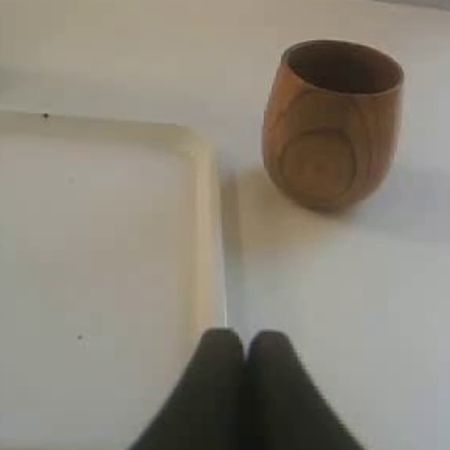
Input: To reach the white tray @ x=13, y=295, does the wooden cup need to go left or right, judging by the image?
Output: left
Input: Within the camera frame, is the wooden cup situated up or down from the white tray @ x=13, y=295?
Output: up
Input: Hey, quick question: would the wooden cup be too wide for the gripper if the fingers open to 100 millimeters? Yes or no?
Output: no
